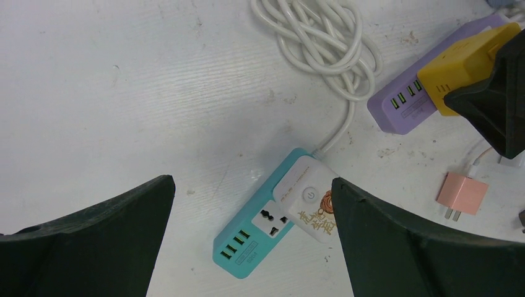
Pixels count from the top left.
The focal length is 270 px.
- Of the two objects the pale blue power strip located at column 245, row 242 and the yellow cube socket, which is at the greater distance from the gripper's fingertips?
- The yellow cube socket.
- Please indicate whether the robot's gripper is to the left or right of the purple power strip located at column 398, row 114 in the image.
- Left.
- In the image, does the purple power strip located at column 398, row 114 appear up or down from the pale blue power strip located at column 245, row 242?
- Up.
